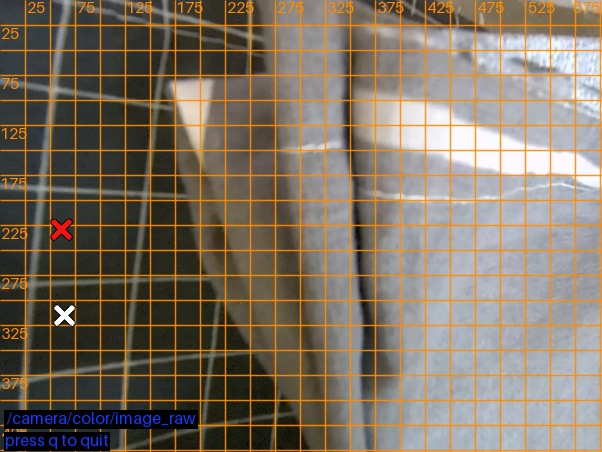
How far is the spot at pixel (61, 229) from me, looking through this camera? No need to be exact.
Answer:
9 cm
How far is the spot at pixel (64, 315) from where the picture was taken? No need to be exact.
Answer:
9 cm
